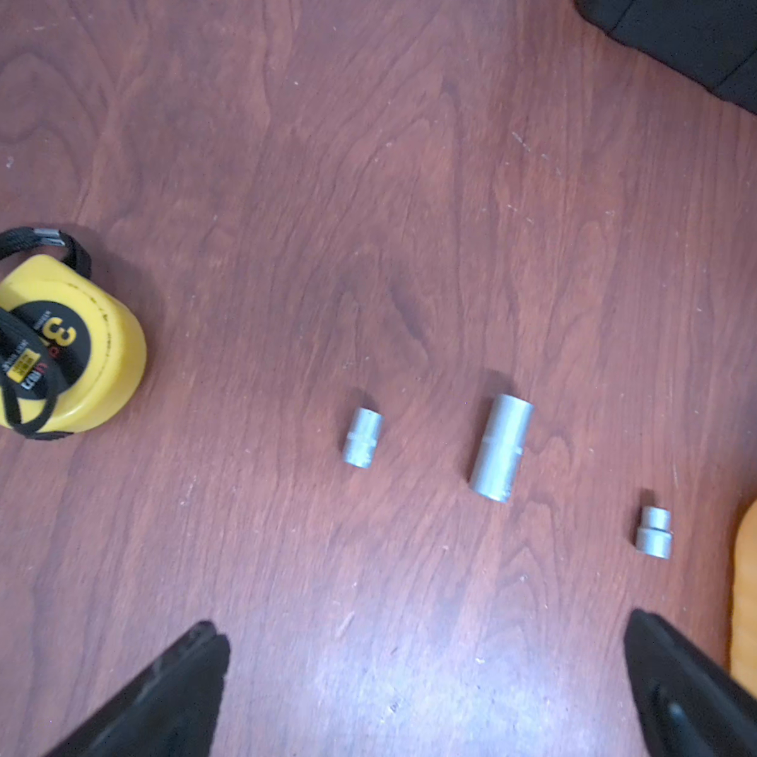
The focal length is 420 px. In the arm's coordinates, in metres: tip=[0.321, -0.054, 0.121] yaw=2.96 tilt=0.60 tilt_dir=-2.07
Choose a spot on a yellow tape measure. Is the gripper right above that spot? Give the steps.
Yellow tape measure: pixel (38, 347)
Where the gripper would land: (384, 525)
Error right in the image ≈ -0.126 m
Error up in the image ≈ 0.069 m
Image right, in the arm's axes = (cos(yaw), sin(yaw)) = (cos(2.96), sin(2.96)) = (-0.984, 0.181)
Image up, in the arm's axes = (-sin(yaw), cos(yaw)) = (-0.181, -0.984)
Move = error right × image right + error up × image up = -0.126 × (-0.984, 0.181) + 0.069 × (-0.181, -0.984) = (0.111, -0.091) m
New position = tip + move = (0.321, -0.054) + (0.111, -0.091) = (0.432, -0.145) m
Distance to move = √(0.111² + (-0.091)²) = 0.144 m
Lined up (within 0.02 m)? 0.144 ≥ 0.02, so no
